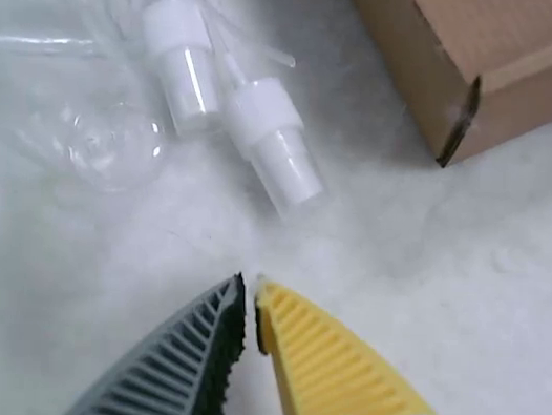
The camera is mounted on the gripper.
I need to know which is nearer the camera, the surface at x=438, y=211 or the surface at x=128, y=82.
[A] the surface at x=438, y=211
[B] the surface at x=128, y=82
A

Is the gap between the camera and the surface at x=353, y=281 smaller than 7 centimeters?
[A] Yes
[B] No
B

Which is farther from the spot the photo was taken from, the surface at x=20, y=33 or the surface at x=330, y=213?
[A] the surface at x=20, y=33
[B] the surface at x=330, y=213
A

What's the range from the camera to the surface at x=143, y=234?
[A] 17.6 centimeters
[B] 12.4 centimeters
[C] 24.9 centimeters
A

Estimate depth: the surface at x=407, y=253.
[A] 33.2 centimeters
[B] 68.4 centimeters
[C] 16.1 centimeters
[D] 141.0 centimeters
C

